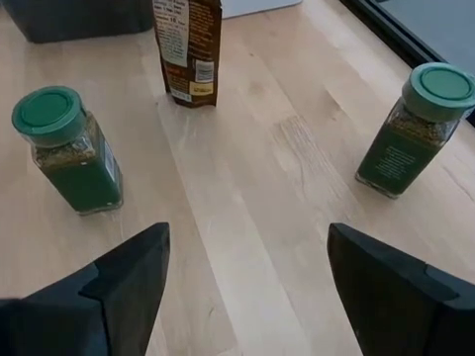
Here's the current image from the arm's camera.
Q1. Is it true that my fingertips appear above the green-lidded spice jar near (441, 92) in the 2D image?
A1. no

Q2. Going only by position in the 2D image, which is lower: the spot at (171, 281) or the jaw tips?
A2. the spot at (171, 281)

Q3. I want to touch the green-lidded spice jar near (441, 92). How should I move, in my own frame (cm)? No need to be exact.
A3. 13 centimetres right / 4 centimetres up / 11 centimetres forward

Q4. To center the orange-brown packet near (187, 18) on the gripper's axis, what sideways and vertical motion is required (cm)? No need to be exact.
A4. 4 centimetres left / 9 centimetres up

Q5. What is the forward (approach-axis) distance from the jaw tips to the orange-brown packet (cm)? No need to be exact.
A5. 22 centimetres

